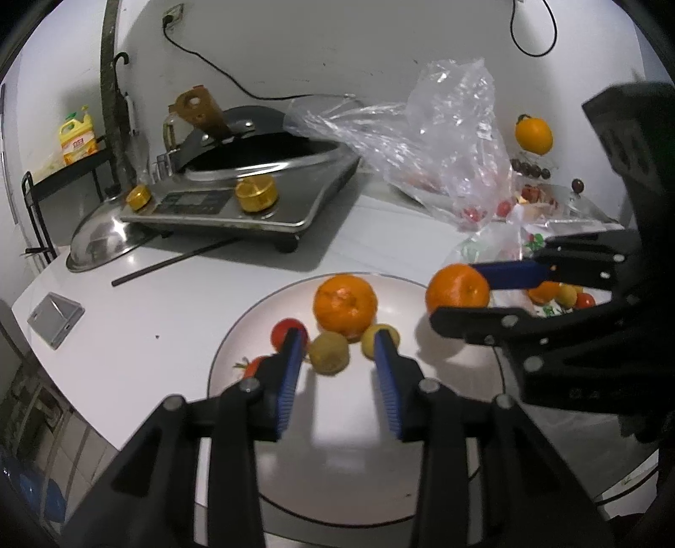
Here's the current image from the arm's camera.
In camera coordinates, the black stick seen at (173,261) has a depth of 11.5 inches.
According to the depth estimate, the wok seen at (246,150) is 13.8 inches from the camera.
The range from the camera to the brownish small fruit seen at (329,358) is 5.9 inches.
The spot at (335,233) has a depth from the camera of 13.3 inches.
